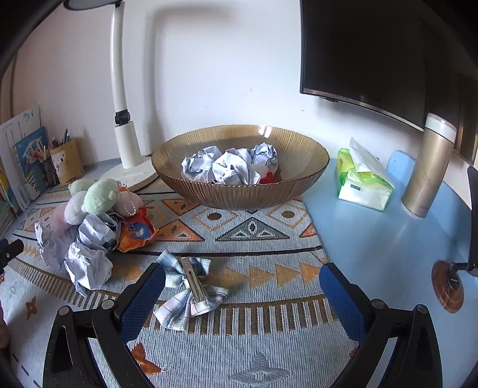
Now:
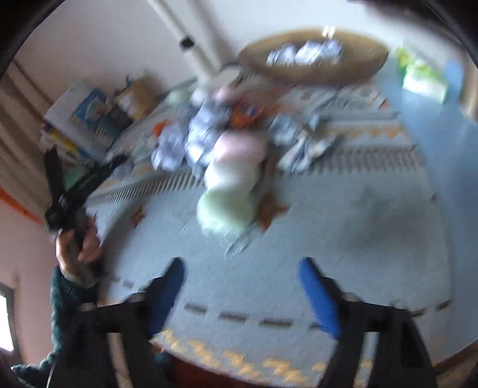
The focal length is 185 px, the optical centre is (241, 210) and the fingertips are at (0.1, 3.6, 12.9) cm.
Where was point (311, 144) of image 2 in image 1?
[195, 298]
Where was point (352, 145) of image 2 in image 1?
[250, 298]
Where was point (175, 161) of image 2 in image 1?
[61, 267]
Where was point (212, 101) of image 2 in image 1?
[102, 211]
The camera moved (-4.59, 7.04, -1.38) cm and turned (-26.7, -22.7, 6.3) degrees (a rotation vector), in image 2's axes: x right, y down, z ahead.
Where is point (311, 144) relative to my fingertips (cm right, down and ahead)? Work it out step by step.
Same point in image 1: (195, 298)
Lens distortion: too large to triangulate
Depth by eye: about 17.5 cm
Right of the camera: about 7.4 cm
Down from the camera: about -6.9 cm
From the fingertips = (right, down, depth) - fingertips = (7.4, -6.9, 17.5) - (0.1, 3.6, 12.9) = (7.3, -10.5, 4.6) cm
Between the fingers? no
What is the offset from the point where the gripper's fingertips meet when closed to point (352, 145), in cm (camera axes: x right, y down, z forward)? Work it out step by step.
Same point in image 1: (250, 298)
Lens distortion: too large to triangulate
Depth by eye: about 16.7 cm
Right of the camera: about 12.1 cm
Down from the camera: about -7.1 cm
From the fingertips = (right, down, depth) - fingertips = (12.1, -7.1, 16.7) - (0.1, 3.6, 12.9) = (12.0, -10.7, 3.8) cm
Between the fingers? no
